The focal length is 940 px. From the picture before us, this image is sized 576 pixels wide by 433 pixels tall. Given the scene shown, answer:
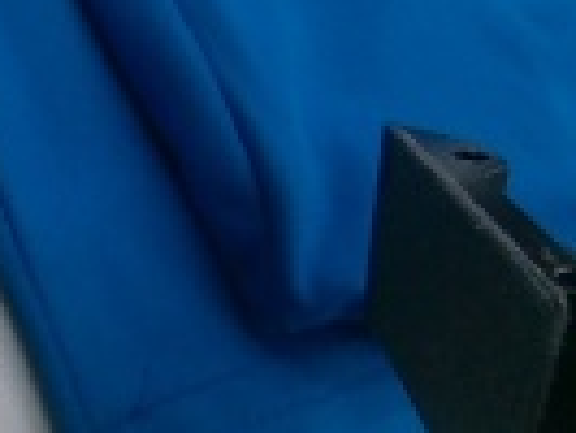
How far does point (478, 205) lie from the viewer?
0.302 ft

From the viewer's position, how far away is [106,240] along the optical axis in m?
0.12

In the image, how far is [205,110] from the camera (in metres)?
0.12

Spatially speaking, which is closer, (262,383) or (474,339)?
(474,339)

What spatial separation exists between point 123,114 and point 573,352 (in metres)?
0.07

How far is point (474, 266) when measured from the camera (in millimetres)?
91

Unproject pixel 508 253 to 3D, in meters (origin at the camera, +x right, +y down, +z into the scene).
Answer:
(0.018, 0.003, 0.085)

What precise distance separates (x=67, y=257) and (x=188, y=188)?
0.02 m

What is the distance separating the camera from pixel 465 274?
93mm

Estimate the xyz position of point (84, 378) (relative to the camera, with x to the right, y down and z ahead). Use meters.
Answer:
(-0.025, 0.020, 0.114)

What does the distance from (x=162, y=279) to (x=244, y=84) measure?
0.094 feet

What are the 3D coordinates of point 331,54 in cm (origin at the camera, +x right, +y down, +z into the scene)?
(0.7, -2.8, 16.6)

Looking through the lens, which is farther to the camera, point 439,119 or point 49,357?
point 439,119

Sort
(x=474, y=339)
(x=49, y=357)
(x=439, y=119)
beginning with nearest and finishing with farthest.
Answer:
(x=474, y=339) < (x=49, y=357) < (x=439, y=119)

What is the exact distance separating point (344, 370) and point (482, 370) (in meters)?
0.04

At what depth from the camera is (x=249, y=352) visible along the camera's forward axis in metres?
0.12

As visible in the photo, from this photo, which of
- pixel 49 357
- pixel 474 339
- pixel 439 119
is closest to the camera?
pixel 474 339

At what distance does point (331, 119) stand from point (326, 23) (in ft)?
0.08

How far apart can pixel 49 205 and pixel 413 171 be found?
0.154ft

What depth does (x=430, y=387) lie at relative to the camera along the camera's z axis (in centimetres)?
10.0

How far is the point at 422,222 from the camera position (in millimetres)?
102

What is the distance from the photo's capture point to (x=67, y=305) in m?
0.12
